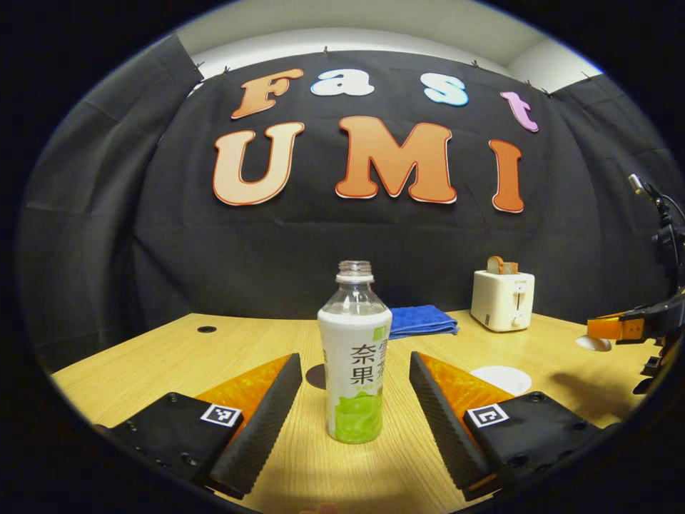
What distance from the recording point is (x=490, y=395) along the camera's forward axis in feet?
0.24

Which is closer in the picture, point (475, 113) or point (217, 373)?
point (217, 373)

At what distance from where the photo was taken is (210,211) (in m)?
0.63

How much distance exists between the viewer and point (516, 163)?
0.54 m

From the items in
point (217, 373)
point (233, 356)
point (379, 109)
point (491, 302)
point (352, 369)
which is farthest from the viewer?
point (379, 109)

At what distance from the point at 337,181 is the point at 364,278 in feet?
1.71

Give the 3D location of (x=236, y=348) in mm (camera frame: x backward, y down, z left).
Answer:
(-423, 222, 233)

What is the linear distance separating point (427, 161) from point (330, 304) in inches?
24.03

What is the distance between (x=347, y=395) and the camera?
16.2 cm

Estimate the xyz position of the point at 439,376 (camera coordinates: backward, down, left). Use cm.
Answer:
(-10.5, 7.8, -5.4)

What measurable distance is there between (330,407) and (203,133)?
968 millimetres

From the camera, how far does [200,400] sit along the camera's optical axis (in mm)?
67

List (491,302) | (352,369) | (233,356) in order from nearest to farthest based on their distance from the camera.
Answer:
(352,369)
(233,356)
(491,302)

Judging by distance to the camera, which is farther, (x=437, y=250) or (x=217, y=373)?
(x=437, y=250)

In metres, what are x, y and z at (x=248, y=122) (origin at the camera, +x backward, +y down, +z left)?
(-0.632, -0.545, 0.341)

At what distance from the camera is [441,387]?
93mm

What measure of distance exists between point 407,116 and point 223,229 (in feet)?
2.36

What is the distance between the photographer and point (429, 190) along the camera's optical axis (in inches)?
23.84

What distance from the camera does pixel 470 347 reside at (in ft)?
1.26

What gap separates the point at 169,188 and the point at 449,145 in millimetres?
959

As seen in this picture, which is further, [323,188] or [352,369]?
[323,188]

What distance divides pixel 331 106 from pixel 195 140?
0.52 meters

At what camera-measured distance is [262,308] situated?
2.172 feet
